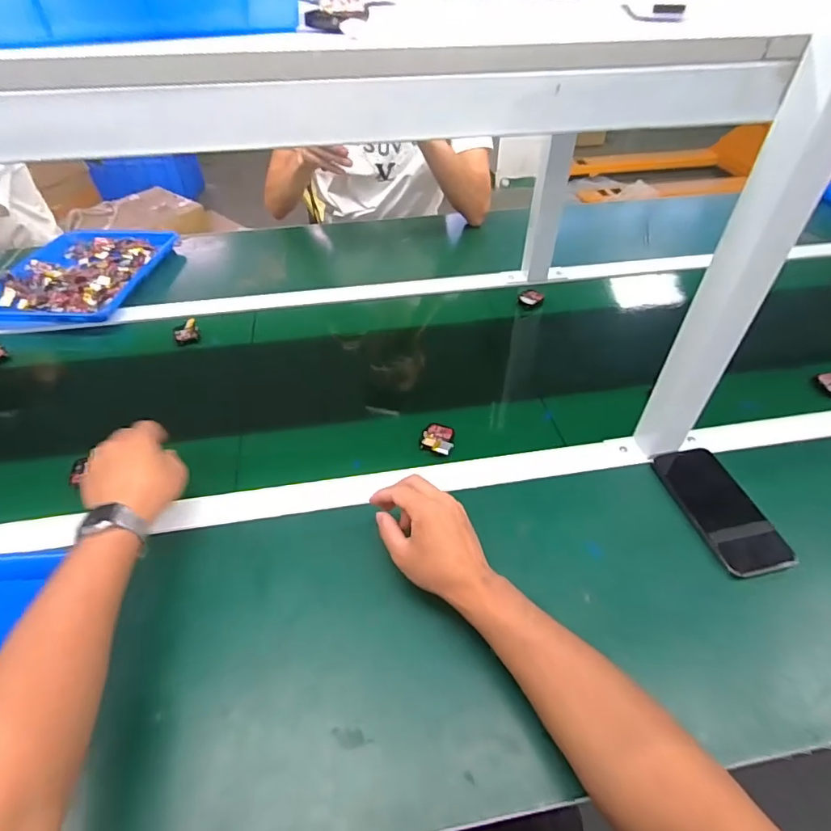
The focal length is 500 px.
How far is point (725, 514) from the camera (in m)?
0.551
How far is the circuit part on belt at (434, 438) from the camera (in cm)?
63.7
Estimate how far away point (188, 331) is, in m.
0.787
